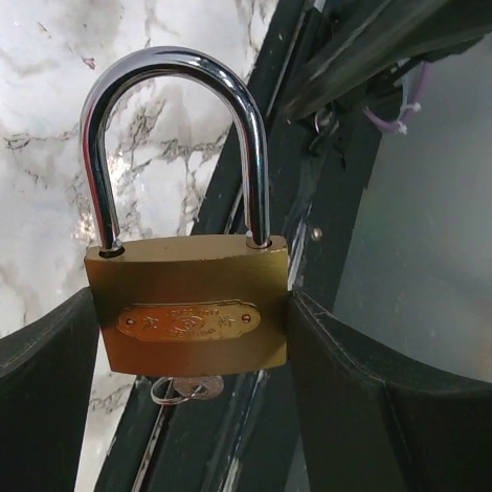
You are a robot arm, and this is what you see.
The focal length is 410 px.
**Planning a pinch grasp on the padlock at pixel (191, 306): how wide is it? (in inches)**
about 2.1 in

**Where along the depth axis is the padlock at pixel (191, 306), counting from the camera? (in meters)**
about 0.135 m

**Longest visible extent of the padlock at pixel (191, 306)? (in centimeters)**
about 10.7 cm

